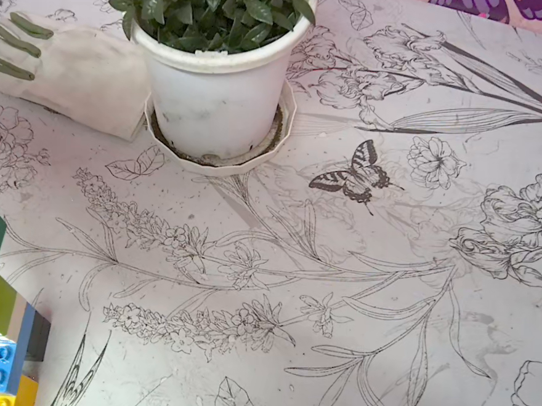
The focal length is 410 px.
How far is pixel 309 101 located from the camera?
51.3cm

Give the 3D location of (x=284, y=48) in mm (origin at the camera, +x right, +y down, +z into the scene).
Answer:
(6, -112, 342)

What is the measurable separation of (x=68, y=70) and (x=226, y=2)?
0.265m

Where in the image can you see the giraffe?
(2, 338)

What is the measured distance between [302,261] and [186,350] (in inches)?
5.25

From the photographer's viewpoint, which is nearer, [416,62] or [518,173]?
[518,173]

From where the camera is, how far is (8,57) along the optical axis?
1.573ft

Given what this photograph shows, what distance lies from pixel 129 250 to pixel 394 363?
0.251 m

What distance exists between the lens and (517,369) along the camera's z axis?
38.6 centimetres

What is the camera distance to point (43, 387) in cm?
31.0

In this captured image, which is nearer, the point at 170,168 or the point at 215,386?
the point at 215,386

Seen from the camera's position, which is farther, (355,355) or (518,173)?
(518,173)

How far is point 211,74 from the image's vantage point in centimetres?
34.2

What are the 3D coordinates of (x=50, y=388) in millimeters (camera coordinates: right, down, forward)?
(-185, 146, 311)

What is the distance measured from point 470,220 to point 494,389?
0.148 meters

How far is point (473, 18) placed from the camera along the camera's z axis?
0.618 meters

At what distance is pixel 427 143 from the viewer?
19.71 inches

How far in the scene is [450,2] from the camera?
64.7cm
